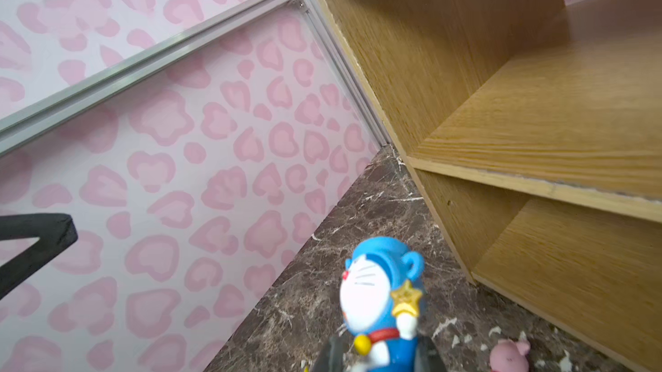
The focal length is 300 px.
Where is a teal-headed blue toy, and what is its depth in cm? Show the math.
Location: (380, 289)
Edge pixels: (345, 322), (417, 324)
Size in pixels = √((417 − 345)² + (324 − 322)²) = 72 px
Real size ≈ 2.2 cm
Depth = focal length × real size ÷ size in pixels = 300 × 2.2 ÷ 72 = 9.2 cm
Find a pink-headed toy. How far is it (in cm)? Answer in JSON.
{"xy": [509, 366], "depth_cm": 24.2}
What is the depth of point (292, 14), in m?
0.670
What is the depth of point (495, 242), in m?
0.344
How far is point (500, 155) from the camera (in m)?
0.197
